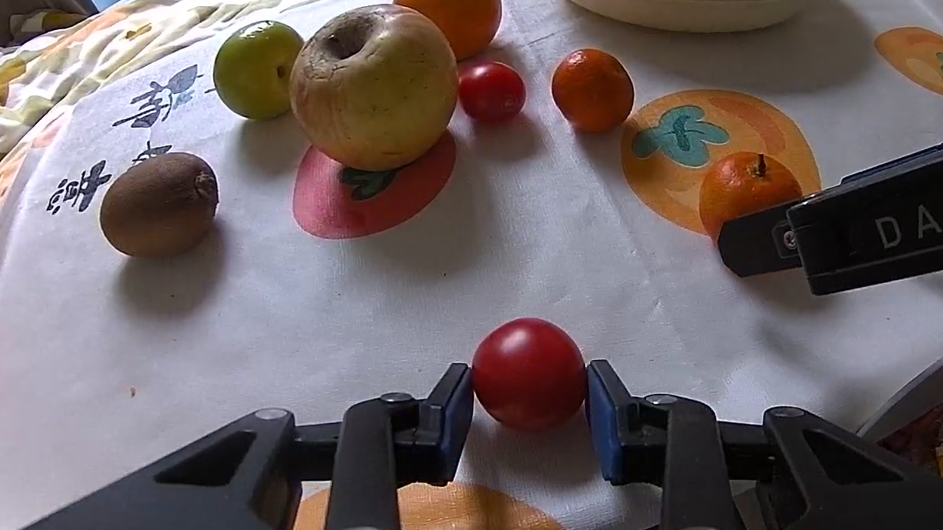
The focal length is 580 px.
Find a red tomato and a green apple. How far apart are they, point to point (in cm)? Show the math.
Red tomato: at (529, 371), depth ≈ 14.2 cm
Green apple: at (251, 73), depth ≈ 25.9 cm
Offset in the image plane ≈ 18.6 cm
Depth offset = 25.9 − 14.2 = 11.7 cm
Total distance = √(offset in the image plane² + depth offset²) = √(18.6² + 11.7²) = 22.0 cm
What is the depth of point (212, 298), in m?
0.21
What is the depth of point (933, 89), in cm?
26.5
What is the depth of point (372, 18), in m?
0.22
